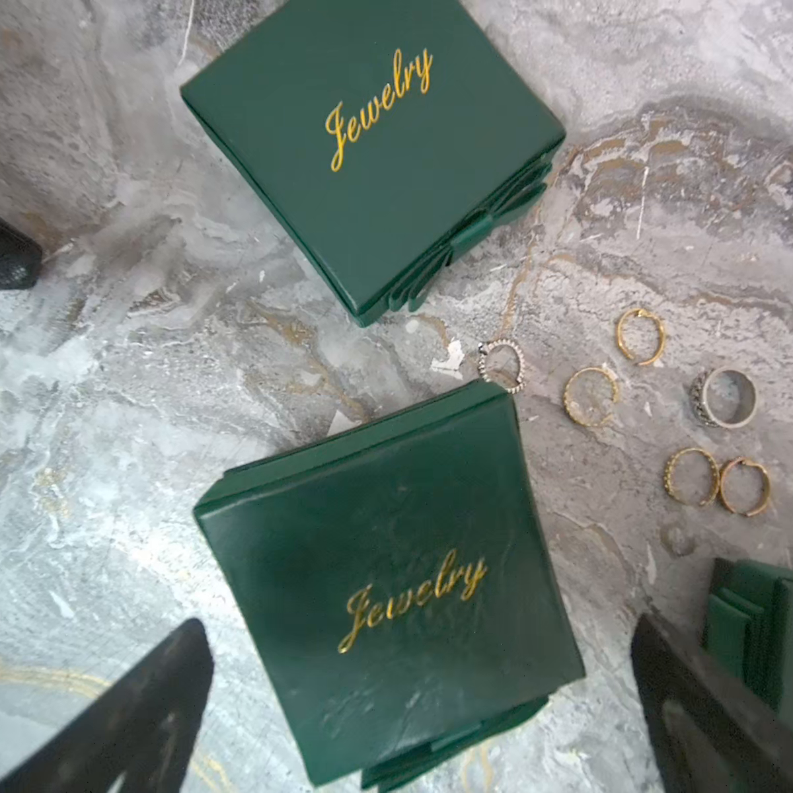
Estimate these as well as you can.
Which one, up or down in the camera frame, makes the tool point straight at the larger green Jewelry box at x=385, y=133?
up

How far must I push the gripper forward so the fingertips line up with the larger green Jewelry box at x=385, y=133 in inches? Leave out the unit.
3.6

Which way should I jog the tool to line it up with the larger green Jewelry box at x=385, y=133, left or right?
left

